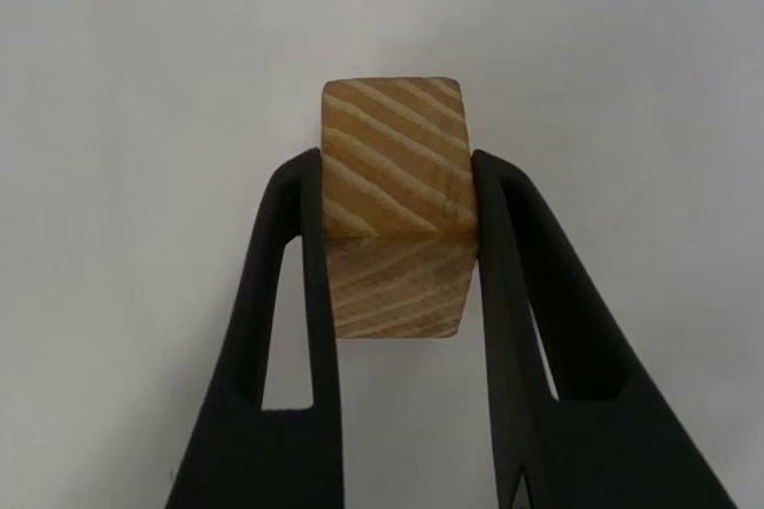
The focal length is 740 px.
Prompt: longest dimension the wedge
a) 0.027 m
b) 0.084 m
c) 0.015 m
d) 0.048 m
Response: d) 0.048 m

Prompt: More than 0.01 m wide: is that true of the wedge?
a) Yes
b) No
Response: a) Yes

